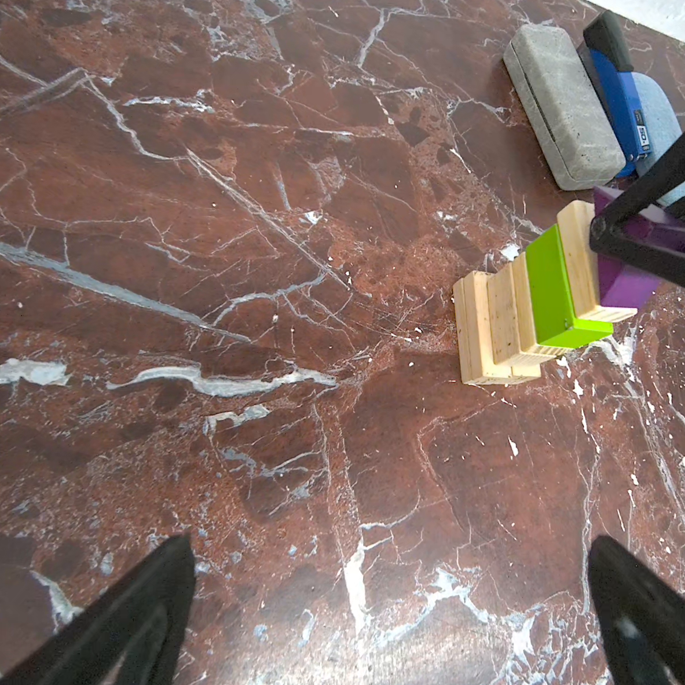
Teleop check — nudging the hand 3 inches forward, would it still be short of the lime-green block @ 561,332?
Options: Yes | No
=> Yes
Is the lime-green block @ 561,332 on the gripper's right or left side?
Options: right | left
=> right
